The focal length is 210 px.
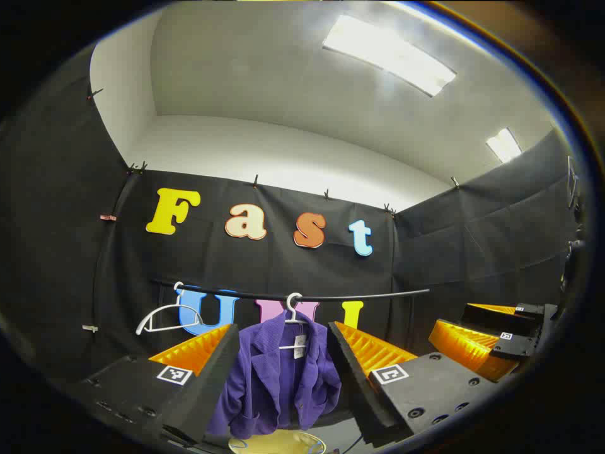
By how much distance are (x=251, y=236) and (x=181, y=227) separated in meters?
0.389

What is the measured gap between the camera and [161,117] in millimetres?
1773

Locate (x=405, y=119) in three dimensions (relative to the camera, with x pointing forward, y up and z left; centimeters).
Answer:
(170.9, 132.9, -116.7)

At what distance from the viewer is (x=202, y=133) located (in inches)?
72.25

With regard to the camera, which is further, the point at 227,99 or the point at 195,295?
the point at 227,99

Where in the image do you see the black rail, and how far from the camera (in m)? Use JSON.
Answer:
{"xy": [321, 299], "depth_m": 0.516}

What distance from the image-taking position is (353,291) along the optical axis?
3.571 ft

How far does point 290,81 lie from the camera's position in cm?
152.9

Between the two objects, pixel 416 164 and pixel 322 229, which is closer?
pixel 322 229

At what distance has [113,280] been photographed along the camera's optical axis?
2.173ft

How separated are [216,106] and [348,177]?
185.8 centimetres

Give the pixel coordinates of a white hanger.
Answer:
(293, 312)

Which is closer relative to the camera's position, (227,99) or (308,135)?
(227,99)

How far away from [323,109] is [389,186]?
1.273m

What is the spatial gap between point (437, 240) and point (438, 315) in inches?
19.43

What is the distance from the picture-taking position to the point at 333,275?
1.098 meters

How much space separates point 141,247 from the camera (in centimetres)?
80.2

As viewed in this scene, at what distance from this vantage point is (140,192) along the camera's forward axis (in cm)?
91.6

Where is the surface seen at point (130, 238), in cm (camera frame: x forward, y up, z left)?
(79.4, -6.3, 91.8)
